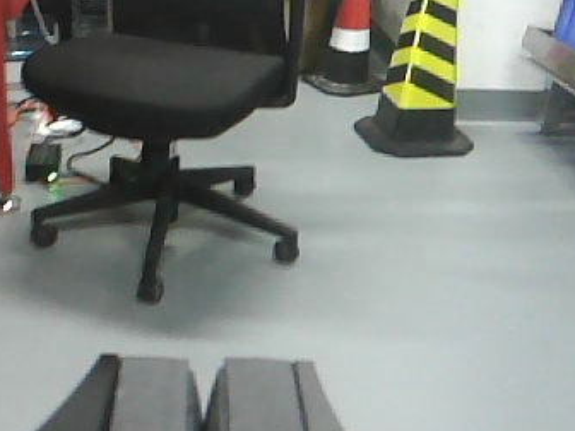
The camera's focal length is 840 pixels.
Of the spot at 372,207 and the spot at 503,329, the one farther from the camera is the spot at 372,207.
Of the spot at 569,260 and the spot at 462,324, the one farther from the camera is the spot at 569,260.
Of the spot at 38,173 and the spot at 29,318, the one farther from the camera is the spot at 38,173.
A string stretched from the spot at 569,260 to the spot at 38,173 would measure 1.37 m.
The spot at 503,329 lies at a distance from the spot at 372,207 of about 0.62 m.
